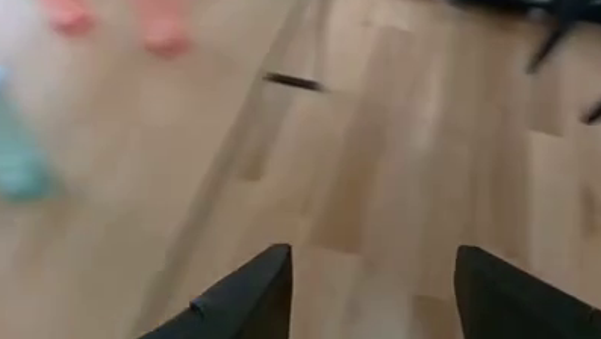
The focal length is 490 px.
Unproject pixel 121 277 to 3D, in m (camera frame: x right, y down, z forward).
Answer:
(-0.067, 0.041, 0.189)

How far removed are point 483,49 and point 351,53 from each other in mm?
145

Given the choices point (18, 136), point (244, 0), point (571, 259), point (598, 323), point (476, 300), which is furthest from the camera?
point (571, 259)

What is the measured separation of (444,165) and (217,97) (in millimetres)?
238

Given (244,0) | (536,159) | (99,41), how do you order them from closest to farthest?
(99,41) < (244,0) < (536,159)

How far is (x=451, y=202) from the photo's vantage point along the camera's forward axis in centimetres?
39.3

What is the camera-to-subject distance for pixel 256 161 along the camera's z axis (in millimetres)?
416

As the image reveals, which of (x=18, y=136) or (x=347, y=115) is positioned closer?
(x=18, y=136)

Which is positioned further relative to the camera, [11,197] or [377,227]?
[377,227]

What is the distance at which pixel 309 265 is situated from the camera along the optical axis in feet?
1.17

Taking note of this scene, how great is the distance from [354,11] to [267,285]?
0.52 metres

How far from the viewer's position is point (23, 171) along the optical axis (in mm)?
208

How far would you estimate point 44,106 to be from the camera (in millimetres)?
244

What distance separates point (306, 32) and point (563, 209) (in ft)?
1.01

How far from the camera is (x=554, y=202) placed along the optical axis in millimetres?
395

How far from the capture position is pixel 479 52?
20.29 inches

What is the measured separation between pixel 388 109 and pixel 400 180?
0.273ft

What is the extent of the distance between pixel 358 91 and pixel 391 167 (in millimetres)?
95

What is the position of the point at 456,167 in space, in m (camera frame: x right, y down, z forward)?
(0.135, -0.002, 0.417)

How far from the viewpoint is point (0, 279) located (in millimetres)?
188

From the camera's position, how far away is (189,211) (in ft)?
0.68

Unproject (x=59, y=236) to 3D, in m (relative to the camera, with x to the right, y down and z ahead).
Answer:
(-0.094, 0.027, 0.199)
